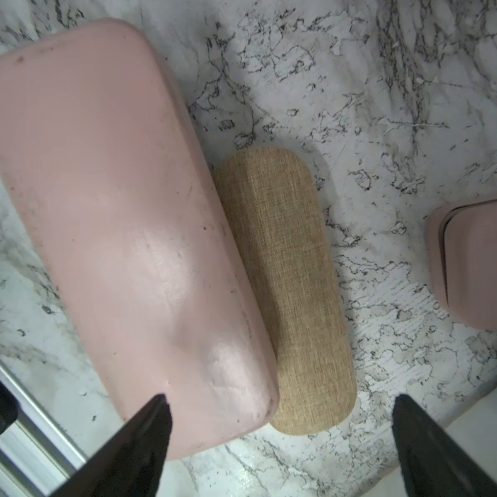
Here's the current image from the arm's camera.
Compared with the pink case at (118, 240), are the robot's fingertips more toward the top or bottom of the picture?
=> Bottom
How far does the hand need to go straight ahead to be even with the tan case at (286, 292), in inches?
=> 1.9in
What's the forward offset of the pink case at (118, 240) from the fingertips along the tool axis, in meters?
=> 0.025m
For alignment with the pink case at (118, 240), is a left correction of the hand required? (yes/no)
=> Yes
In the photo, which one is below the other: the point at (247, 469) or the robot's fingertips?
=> The point at (247, 469)
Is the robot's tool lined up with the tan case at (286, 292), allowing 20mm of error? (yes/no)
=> Yes
